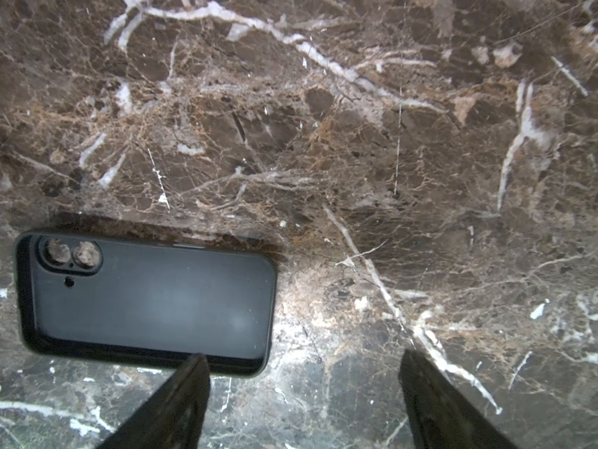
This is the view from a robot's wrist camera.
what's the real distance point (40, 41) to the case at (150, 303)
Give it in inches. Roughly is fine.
approximately 6 inches
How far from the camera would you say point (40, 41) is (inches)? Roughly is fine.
approximately 6 inches
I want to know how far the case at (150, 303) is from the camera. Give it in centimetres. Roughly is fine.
approximately 16 centimetres
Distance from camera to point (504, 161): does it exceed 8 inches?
no
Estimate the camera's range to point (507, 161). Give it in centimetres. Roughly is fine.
approximately 15 centimetres
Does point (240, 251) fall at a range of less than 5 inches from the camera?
no
